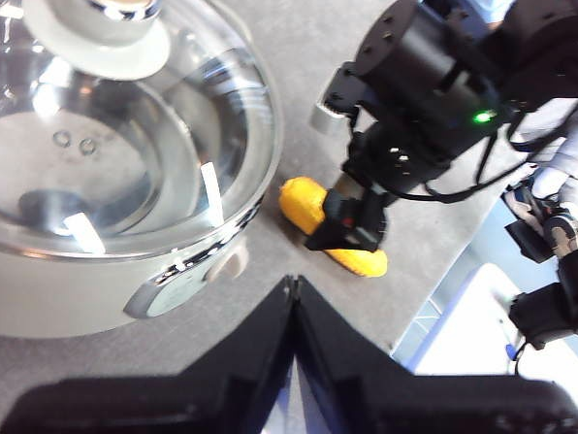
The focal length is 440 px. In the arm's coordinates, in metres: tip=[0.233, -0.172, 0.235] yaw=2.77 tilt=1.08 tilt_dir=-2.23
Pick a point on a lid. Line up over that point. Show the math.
Lid: pixel (121, 153)
Where the gripper would land: (135, 428)
Offset right in the picture ≈ -0.059 m
Offset up in the picture ≈ 0.187 m
Picture right, in the arm's axes = (cos(yaw), sin(yaw)) = (cos(2.77), sin(2.77)) = (-0.932, 0.363)
Picture up, in the arm's axes = (-sin(yaw), cos(yaw)) = (-0.363, -0.932)
Move = offset right * picture right + offset up * picture up = -0.059 * (-0.932, 0.363) + 0.187 * (-0.363, -0.932) = (-0.013, -0.196) m
Goal = tip + move = (0.233, -0.172) + (-0.013, -0.196) = (0.220, -0.368) m
Distance to move = sqrt((-0.013)^2 + (-0.196)^2) = 0.196 m
Already lined up (within 0.02 m)? 0.196 >= 0.02, so no
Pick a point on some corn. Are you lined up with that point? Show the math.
Corn: pixel (304, 206)
Where the gripper would land: (135, 428)
Offset right in the picture ≈ 0.108 m
Offset up in the picture ≈ 0.193 m
Picture right, in the arm's axes = (cos(yaw), sin(yaw)) = (cos(2.77), sin(2.77)) = (-0.932, 0.363)
Picture up, in the arm's axes = (-sin(yaw), cos(yaw)) = (-0.363, -0.932)
Move = offset right * picture right + offset up * picture up = 0.108 * (-0.932, 0.363) + 0.193 * (-0.363, -0.932) = (-0.171, -0.141) m
Goal = tip + move = (0.233, -0.172) + (-0.171, -0.141) = (0.062, -0.313) m
Distance to move = sqrt((-0.171)^2 + (-0.141)^2) = 0.222 m
Lined up (within 0.02 m)? 0.222 >= 0.02, so no
